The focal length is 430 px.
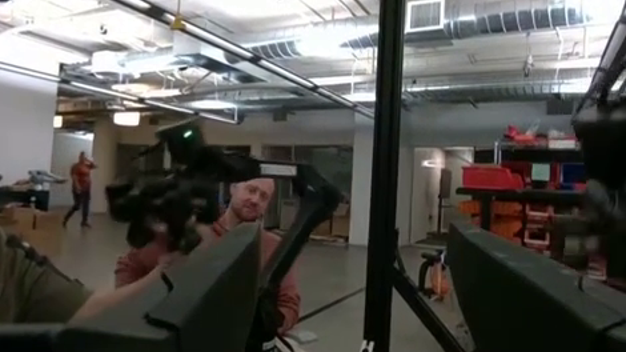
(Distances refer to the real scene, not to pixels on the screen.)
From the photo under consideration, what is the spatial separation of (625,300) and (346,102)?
5532 millimetres

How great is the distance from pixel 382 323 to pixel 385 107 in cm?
35.2

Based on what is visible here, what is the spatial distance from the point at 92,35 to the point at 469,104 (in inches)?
172.64

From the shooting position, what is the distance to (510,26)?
348.4 cm

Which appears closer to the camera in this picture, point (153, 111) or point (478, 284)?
point (478, 284)

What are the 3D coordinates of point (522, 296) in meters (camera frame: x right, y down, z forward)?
(0.036, 0.021, 0.074)

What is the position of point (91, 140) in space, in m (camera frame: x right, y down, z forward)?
(-2.819, -0.451, 5.416)

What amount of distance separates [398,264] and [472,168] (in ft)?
6.75

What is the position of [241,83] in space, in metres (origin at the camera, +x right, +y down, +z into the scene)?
(-0.920, -1.197, 5.515)

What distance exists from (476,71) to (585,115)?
473.8cm

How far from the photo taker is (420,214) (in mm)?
5150

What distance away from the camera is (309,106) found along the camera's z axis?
554.2 centimetres

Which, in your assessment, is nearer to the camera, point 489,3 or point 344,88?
point 489,3

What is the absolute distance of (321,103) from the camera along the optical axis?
5.54 meters

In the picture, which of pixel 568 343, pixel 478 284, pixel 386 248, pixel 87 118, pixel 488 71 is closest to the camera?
pixel 568 343

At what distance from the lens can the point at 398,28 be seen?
0.71 m

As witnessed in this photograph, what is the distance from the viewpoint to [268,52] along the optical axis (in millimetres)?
4409

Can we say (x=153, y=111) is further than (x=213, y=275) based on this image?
Yes

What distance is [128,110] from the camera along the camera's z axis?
17.888 ft

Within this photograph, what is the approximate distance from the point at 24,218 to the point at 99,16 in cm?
226.3

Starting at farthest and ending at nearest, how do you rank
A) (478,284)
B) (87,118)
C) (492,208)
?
(87,118) → (492,208) → (478,284)

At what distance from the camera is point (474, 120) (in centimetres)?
509.7

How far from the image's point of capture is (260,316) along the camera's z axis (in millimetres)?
823
